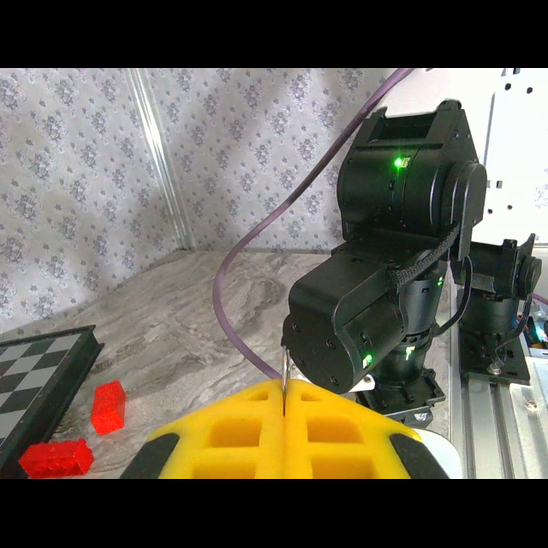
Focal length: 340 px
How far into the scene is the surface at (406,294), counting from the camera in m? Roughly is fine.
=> 0.22
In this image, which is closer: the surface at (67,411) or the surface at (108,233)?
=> surface at (67,411)
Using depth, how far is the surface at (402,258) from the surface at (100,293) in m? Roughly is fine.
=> 0.78
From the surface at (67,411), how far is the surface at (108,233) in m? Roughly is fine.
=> 0.48
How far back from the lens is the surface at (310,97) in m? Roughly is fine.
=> 0.72
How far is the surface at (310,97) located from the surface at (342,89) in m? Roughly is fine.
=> 0.07
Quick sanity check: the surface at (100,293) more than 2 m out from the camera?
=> no
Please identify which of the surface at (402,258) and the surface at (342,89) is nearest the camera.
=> surface at (402,258)
